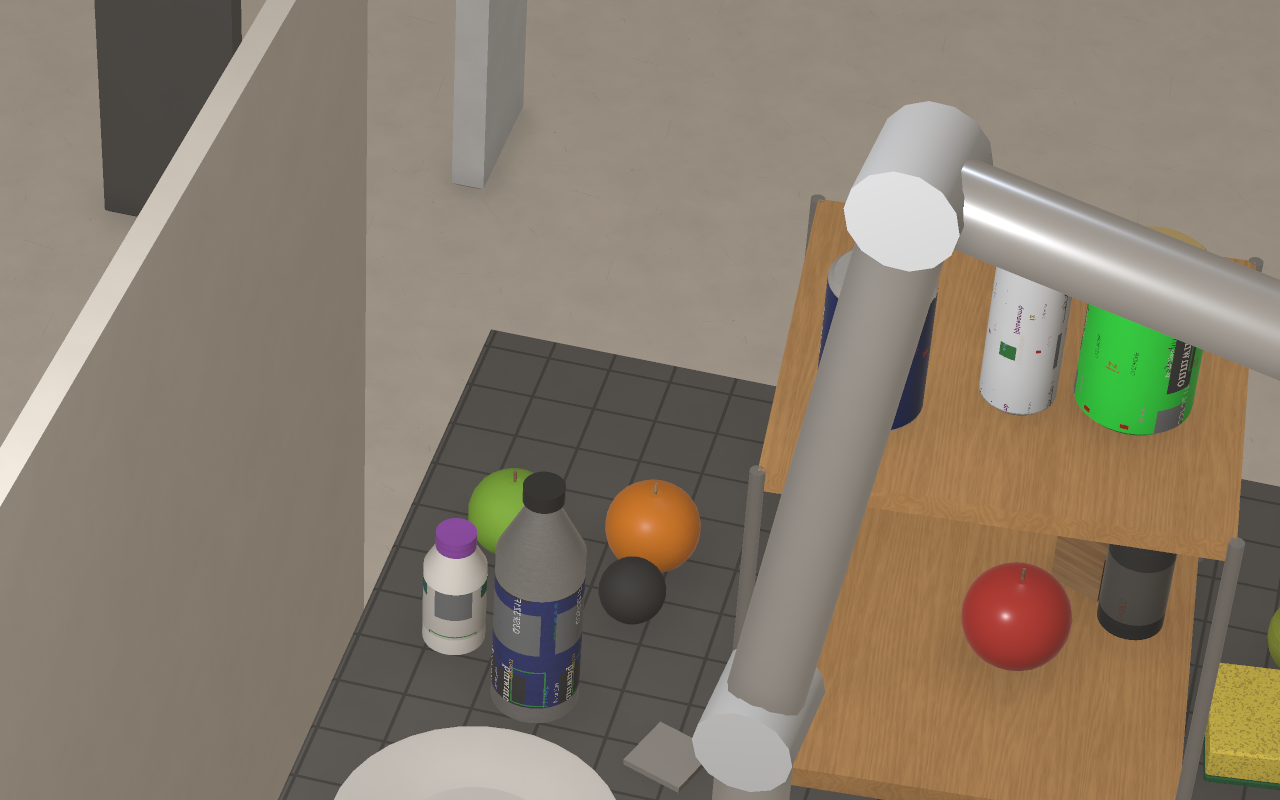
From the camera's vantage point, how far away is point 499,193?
4388 mm

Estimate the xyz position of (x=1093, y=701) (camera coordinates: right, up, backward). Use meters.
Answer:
(0.332, -0.221, -2.719)

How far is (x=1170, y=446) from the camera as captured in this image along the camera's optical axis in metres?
2.522

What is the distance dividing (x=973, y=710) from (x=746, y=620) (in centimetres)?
35.9

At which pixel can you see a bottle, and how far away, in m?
(538, 607), 2.623 m

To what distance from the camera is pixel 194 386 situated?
2613mm

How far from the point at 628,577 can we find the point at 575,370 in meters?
0.303

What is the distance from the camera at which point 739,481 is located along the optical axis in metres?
2.912

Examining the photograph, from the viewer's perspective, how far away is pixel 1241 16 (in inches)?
187.37

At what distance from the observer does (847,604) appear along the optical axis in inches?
109.65

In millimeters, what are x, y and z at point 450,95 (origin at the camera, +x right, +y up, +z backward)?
(-231, 372, -4535)

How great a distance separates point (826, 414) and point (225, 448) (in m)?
0.633

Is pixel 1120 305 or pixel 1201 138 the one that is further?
pixel 1201 138

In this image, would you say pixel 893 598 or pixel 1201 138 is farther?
pixel 1201 138

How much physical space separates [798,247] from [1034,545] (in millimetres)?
1524

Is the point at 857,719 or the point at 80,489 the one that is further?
the point at 857,719

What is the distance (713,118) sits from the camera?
4.527 metres

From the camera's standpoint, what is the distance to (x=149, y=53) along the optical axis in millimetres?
4158
